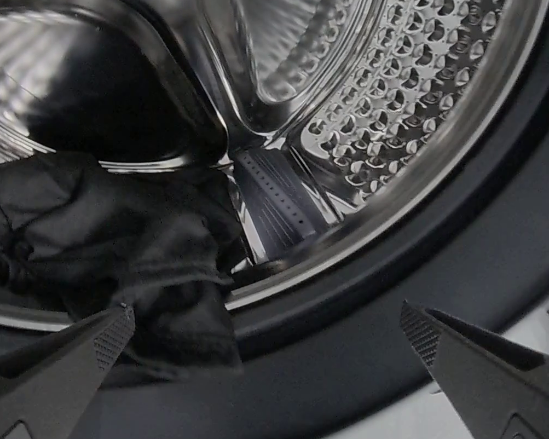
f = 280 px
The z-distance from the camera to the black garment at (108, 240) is 17.0 cm.
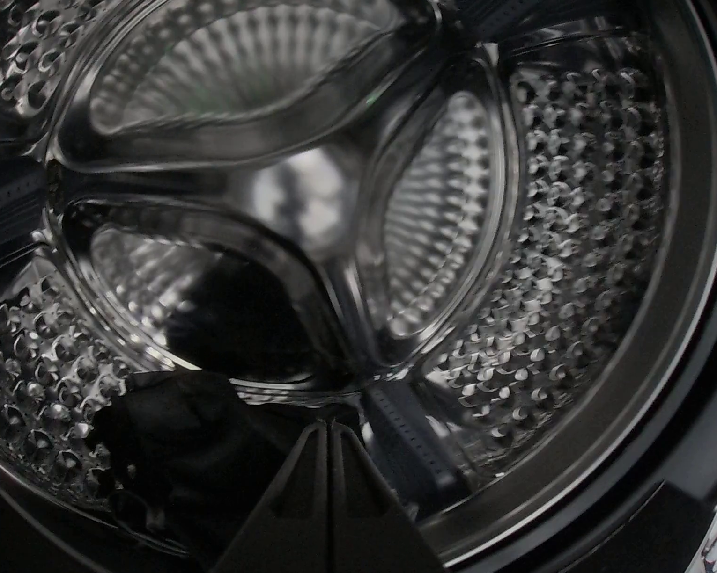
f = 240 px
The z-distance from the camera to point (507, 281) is 26.1 cm.
